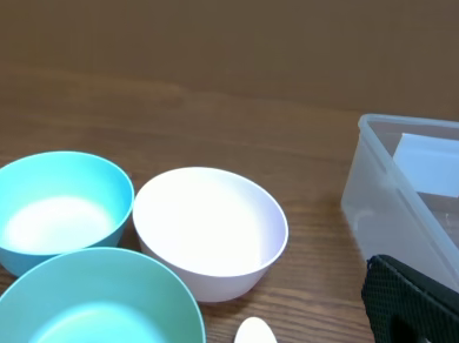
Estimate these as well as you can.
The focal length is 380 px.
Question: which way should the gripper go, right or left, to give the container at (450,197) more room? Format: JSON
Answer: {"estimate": "left"}

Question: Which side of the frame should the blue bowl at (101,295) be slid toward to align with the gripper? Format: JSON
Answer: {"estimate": "right"}

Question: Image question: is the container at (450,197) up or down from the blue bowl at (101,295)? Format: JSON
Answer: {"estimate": "up"}

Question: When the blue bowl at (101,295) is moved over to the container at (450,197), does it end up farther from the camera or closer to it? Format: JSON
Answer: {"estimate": "farther"}

